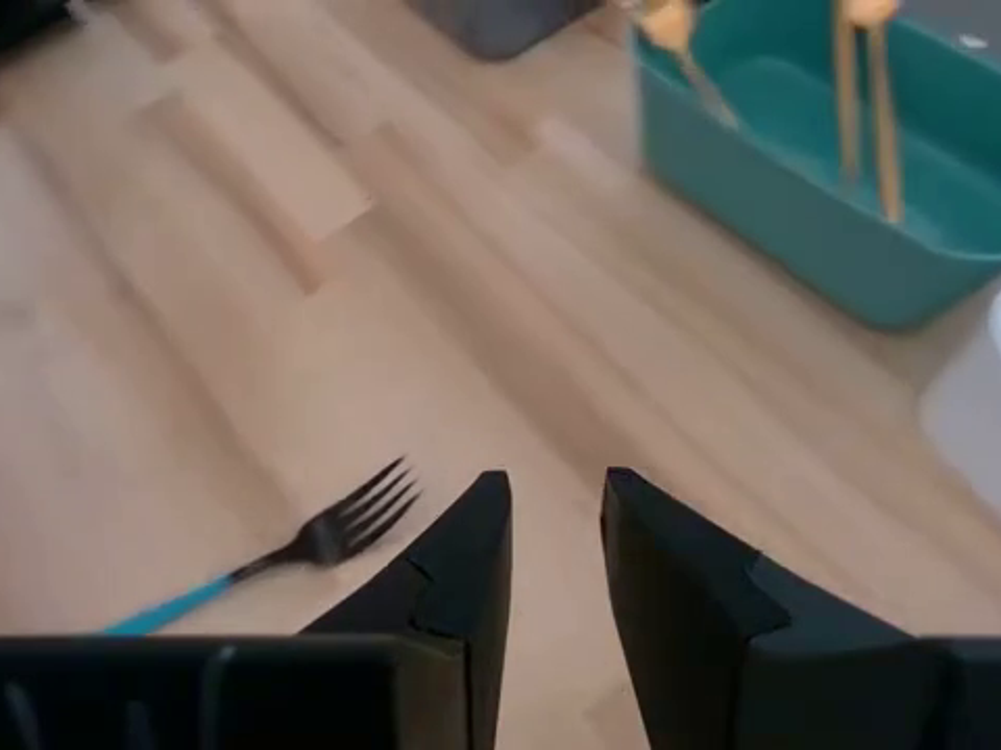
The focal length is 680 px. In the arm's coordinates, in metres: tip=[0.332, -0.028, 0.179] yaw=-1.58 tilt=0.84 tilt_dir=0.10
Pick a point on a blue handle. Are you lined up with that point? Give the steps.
Blue handle: at (159, 615)
Spot straight below the gripper: (579, 634)
Gap right in the picture ≈ -0.181 m
Gap up in the picture ≈ 0.008 m
Picture right, in the arm's axes = (cos(yaw), sin(yaw)) = (cos(-1.58), sin(-1.58)) = (-0.009, -1.000)
Picture up, in the arm's axes = (-sin(yaw), cos(yaw)) = (1.000, -0.009)
Move = gap right × picture right + gap up × picture up = -0.181 × (-0.009, -1.000) + 0.008 × (1.000, -0.009) = (0.010, 0.181) m
Target = tip + move = (0.332, -0.028) + (0.010, 0.181) = (0.342, 0.153) m
Length of the move = √(0.010² + 0.181²) = 0.181 m
Lined up (within 0.02 m)? 0.181 ≥ 0.02, so no
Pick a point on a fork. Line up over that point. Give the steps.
Fork: at (359, 519)
Spot straight below the gripper: (579, 634)
Gap right in the picture ≈ -0.096 m
Gap up in the picture ≈ 0.049 m
Picture right, in the arm's axes = (cos(yaw), sin(yaw)) = (cos(-1.58), sin(-1.58)) = (-0.009, -1.000)
Picture up, in the arm's axes = (-sin(yaw), cos(yaw)) = (1.000, -0.009)
Move = gap right × picture right + gap up × picture up = -0.096 × (-0.009, -1.000) + 0.049 × (1.000, -0.009) = (0.050, 0.096) m
Target = tip + move = (0.332, -0.028) + (0.050, 0.096) = (0.382, 0.068) m
Length of the move = √(0.050² + 0.096²) = 0.108 m
Already lined up (within 0.02 m)? 0.108 ≥ 0.02, so no
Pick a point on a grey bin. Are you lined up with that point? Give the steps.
Grey bin: at (501, 38)
Spot straight below the gripper: (579, 634)
Gap right in the picture ≈ -0.031 m
Gap up in the picture ≈ 0.358 m
Picture right, in the arm's axes = (cos(yaw), sin(yaw)) = (cos(-1.58), sin(-1.58)) = (-0.009, -1.000)
Picture up, in the arm's axes = (-sin(yaw), cos(yaw)) = (1.000, -0.009)
Move = gap right × picture right + gap up × picture up = -0.031 × (-0.009, -1.000) + 0.358 × (1.000, -0.009) = (0.358, 0.028) m
Target = tip + move = (0.332, -0.028) + (0.358, 0.028) = (0.690, 0.000) m
Length of the move = √(0.358² + 0.028²) = 0.359 m
Lined up (within 0.02 m)? 0.359 ≥ 0.02, so no
